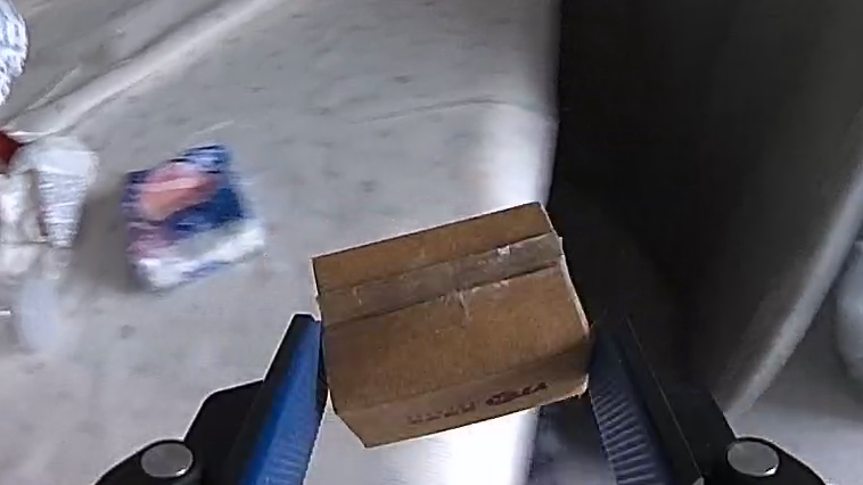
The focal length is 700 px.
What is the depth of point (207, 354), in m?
0.250
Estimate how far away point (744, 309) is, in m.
0.375
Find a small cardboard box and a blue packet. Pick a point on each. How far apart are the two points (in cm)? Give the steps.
Small cardboard box: pixel (454, 336), depth ≈ 11.6 cm
Blue packet: pixel (191, 216), depth ≈ 28.8 cm
Gap across the image ≈ 11.4 cm
Depth gap = 28.8 − 11.6 = 17.2 cm
Distance = √(gap across the image² + depth gap²) = √(11.4² + 17.2²) = 20.6 cm
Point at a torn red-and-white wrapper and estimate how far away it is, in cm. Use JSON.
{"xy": [34, 191], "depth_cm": 30.6}
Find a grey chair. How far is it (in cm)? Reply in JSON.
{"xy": [774, 3], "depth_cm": 41.2}
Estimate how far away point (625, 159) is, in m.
0.641
